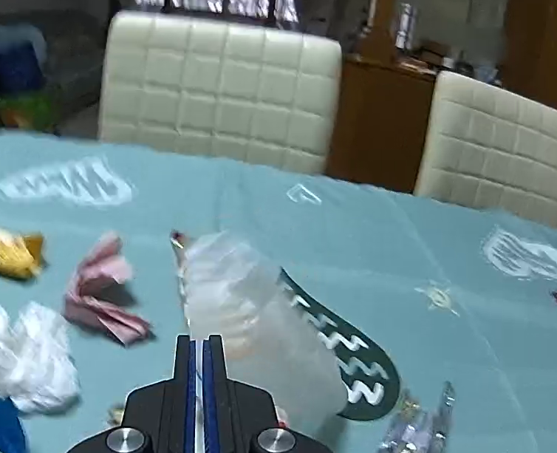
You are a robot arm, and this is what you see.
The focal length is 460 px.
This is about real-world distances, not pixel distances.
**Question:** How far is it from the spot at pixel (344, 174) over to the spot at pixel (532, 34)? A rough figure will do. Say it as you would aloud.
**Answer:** One thousand two hundred thirty-four millimetres

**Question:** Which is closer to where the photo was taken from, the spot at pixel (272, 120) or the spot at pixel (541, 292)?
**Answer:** The spot at pixel (541, 292)

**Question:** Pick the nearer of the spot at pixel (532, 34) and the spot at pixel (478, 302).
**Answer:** The spot at pixel (478, 302)

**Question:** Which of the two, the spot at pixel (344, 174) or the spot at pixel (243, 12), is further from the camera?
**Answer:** The spot at pixel (243, 12)

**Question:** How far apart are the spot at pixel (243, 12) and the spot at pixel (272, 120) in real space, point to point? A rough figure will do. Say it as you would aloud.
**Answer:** Five thousand four hundred forty-seven millimetres

